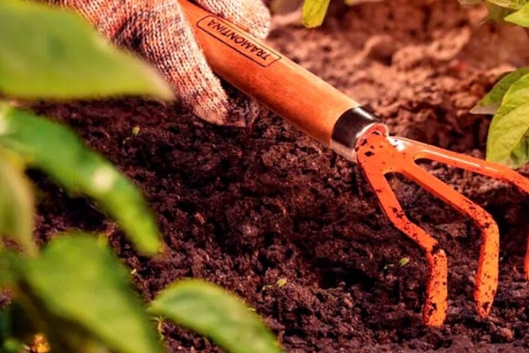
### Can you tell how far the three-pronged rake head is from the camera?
about 78.1 cm

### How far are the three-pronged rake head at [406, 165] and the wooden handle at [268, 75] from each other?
about 9.9 cm

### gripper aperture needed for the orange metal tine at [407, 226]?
about 0.9 cm

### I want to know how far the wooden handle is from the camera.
about 81.6 cm

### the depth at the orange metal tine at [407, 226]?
about 76.3 cm

